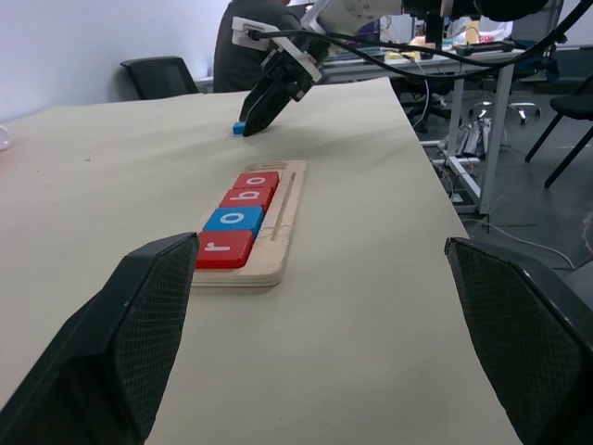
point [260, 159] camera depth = 0.34 metres
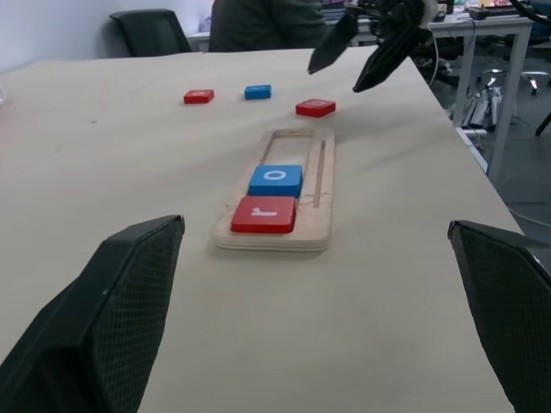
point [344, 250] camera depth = 0.19 metres
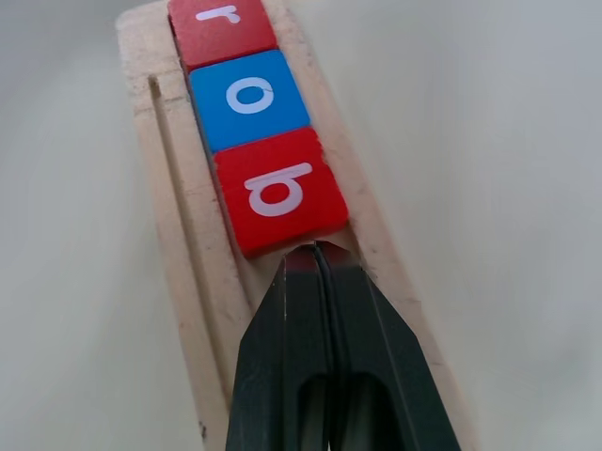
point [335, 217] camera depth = 0.10 metres
